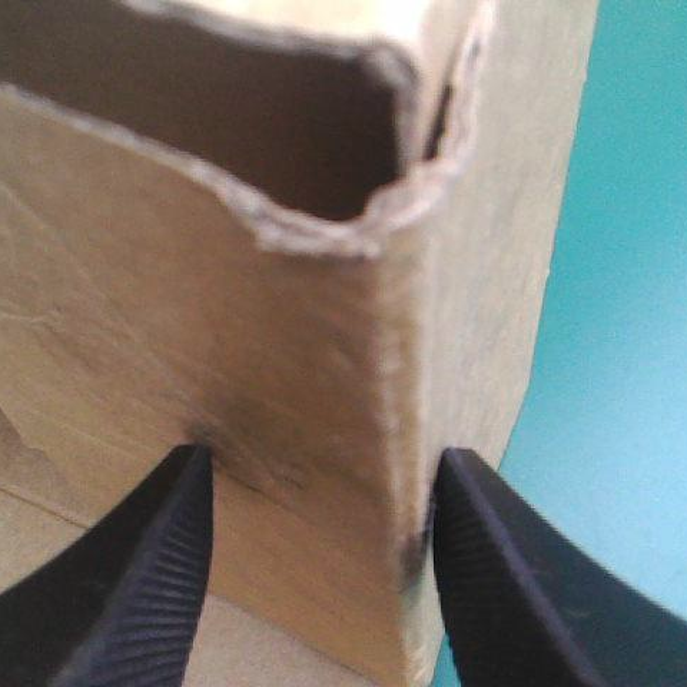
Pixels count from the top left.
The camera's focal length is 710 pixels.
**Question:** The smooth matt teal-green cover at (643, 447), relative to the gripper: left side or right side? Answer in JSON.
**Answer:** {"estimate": "right"}

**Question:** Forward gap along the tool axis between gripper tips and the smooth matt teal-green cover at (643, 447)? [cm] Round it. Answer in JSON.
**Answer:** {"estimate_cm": 9}

